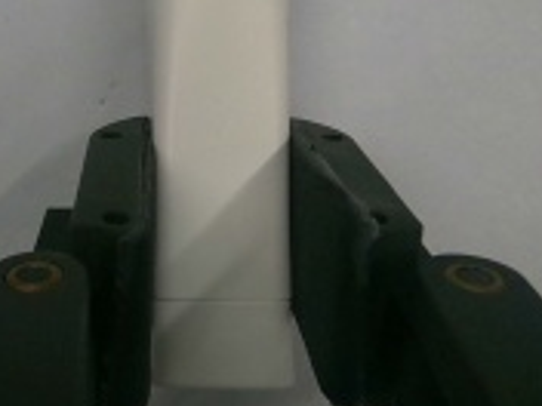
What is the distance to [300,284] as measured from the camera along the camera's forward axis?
9.6 centimetres

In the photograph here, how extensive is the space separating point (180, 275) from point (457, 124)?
0.06 m

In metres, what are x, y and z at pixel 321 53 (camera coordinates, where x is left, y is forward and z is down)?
(-0.009, 0.120, -0.026)

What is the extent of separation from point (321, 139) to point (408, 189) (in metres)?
0.03

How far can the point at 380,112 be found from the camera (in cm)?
12.0

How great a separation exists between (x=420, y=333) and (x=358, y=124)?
0.05 m

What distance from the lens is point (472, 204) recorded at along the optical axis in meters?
0.12

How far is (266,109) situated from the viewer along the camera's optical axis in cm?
9.2

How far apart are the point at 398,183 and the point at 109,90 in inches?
2.06

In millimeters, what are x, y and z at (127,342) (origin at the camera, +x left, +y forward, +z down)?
(17, 78, 16)

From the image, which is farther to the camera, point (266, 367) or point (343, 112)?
point (343, 112)

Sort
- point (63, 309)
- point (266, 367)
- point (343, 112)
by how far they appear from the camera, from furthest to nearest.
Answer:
point (343, 112)
point (266, 367)
point (63, 309)

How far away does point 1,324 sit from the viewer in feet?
0.20

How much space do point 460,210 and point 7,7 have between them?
0.09m

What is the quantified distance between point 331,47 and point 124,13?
0.121 ft

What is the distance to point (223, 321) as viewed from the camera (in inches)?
3.65

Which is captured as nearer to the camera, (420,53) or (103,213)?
(103,213)

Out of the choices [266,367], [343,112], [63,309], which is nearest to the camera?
[63,309]

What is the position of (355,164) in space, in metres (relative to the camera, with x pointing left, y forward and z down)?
(-0.011, 0.090, -0.005)

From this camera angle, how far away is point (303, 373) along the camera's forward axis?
107 mm

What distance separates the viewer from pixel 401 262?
0.08m

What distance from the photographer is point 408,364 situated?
7.9cm

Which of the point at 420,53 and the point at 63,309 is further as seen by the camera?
the point at 420,53
